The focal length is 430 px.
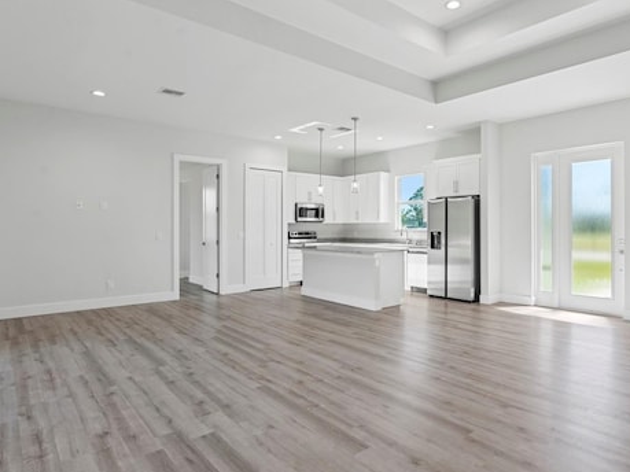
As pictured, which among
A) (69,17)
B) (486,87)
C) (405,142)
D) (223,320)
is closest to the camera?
(69,17)

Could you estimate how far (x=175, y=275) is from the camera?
727cm

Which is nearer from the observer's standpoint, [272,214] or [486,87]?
[486,87]

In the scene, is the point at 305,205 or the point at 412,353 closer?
the point at 412,353

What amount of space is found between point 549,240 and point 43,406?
611 centimetres

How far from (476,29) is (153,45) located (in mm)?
3142

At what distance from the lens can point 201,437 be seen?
8.35 ft

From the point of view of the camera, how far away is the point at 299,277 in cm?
894

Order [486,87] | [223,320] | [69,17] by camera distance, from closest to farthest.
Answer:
[69,17] → [486,87] → [223,320]

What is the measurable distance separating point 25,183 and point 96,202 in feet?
2.80

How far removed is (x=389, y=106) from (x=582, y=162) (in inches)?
113

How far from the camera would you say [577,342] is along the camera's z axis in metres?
4.15

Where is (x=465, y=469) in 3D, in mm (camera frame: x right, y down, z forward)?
(745, 1148, 2053)

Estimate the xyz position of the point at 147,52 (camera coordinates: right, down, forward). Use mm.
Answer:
(-1575, -1753, 4232)

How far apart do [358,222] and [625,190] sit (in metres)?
5.33

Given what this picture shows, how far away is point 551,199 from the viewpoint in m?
5.97

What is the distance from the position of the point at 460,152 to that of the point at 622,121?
2.69 metres

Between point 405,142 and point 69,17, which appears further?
point 405,142

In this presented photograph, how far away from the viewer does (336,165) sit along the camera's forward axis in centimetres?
1009

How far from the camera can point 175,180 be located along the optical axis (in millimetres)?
7250

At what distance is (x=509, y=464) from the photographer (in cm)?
207

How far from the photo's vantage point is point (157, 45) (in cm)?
406

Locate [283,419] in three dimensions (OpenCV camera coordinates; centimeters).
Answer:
(-18, 114, 273)
